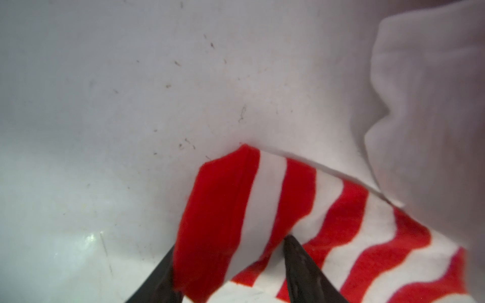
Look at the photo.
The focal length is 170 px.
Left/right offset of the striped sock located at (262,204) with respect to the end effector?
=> From here, 1.1 centimetres to the right.
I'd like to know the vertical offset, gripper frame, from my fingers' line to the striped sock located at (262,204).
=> It's 3.0 centimetres up.
